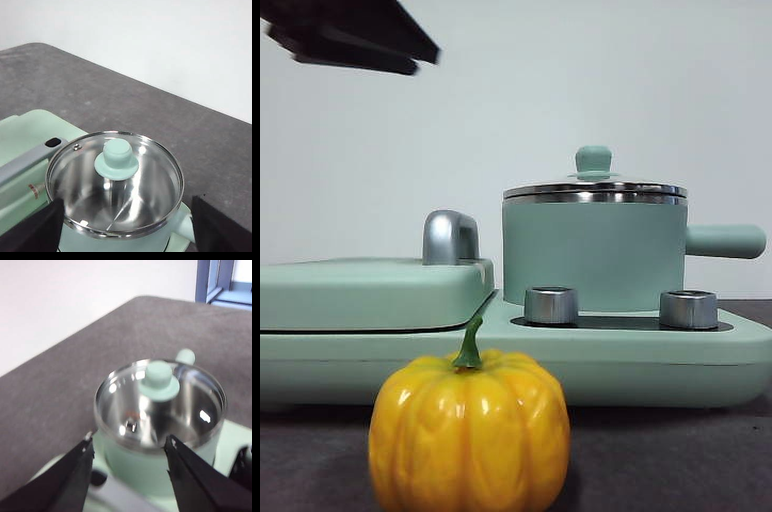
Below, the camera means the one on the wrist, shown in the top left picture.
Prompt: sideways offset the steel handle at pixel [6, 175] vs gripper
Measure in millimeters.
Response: 142 millimeters left.

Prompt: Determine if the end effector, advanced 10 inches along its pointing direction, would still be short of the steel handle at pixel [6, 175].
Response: Nope.

